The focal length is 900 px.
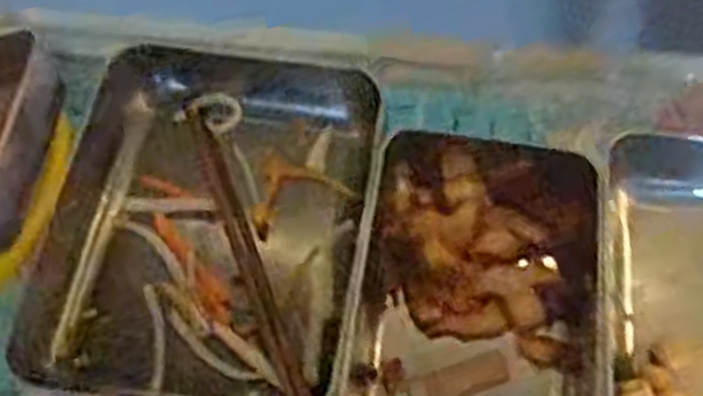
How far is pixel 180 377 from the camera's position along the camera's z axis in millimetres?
551

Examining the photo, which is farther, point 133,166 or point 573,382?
point 133,166

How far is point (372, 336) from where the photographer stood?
22.09 inches

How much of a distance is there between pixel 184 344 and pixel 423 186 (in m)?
0.187

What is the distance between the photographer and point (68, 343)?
571 millimetres

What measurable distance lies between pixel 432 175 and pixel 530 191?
67mm

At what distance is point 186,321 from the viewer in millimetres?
572

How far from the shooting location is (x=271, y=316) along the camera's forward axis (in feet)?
1.884

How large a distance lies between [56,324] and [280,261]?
0.146 m

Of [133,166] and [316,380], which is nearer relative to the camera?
[316,380]

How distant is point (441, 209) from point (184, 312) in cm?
18.0

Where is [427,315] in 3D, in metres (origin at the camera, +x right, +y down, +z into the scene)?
(0.048, 0.074, 0.570)

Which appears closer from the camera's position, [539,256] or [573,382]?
[573,382]

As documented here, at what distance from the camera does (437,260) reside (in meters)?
0.575

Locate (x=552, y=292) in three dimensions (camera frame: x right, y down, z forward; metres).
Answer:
(0.127, 0.060, 0.568)

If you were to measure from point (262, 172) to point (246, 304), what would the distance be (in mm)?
98

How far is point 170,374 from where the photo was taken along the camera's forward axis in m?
0.553

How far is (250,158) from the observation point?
2.061 ft

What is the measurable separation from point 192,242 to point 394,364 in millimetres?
157

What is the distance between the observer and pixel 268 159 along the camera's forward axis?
628mm

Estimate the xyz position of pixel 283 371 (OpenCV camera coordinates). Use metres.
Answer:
(-0.042, 0.105, 0.549)
